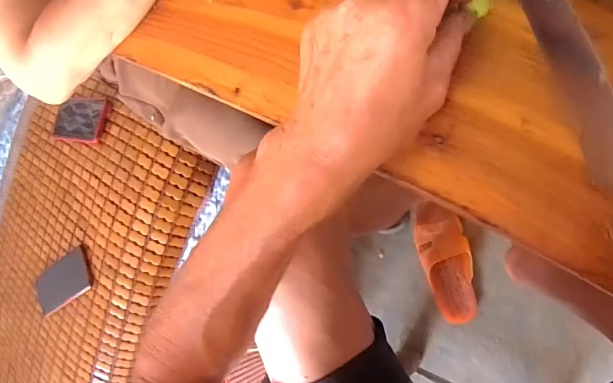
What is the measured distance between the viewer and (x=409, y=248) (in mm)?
858

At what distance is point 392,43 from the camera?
184mm

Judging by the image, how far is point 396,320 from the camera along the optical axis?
0.862 metres

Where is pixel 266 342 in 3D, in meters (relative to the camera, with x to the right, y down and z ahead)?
(-0.040, 0.136, 0.377)

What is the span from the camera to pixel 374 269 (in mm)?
905

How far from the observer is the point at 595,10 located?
0.212 m

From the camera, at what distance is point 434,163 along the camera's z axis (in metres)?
0.233

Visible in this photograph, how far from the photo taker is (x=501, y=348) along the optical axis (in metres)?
0.764

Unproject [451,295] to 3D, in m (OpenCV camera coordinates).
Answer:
(0.286, 0.205, 0.804)

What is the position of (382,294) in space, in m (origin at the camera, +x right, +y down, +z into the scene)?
(0.160, 0.219, 0.888)

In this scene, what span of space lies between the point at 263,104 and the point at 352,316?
212mm

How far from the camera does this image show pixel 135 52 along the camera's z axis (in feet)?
1.118

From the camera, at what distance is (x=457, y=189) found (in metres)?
0.226
